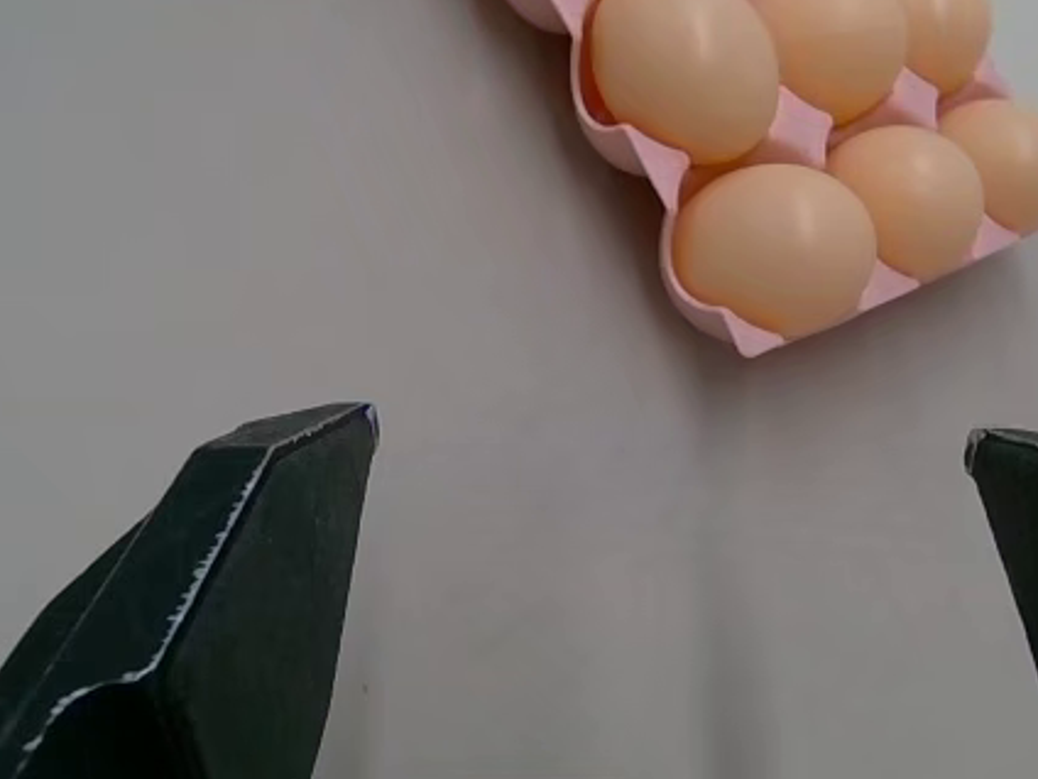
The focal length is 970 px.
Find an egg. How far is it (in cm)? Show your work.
Location: (774, 246)
Opposite edges: (689, 205), (866, 282)
Span in pixels = sqrt((866 - 689)**2 + (282 - 205)**2) = 193 px
Physical span ~ 4.2 cm
Distance from the camera = focal length * physical span / span in pixels = 970 * 4.2 / 193 = 21.1 cm
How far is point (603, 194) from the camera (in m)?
0.24
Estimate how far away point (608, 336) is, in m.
0.22
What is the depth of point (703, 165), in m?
0.22
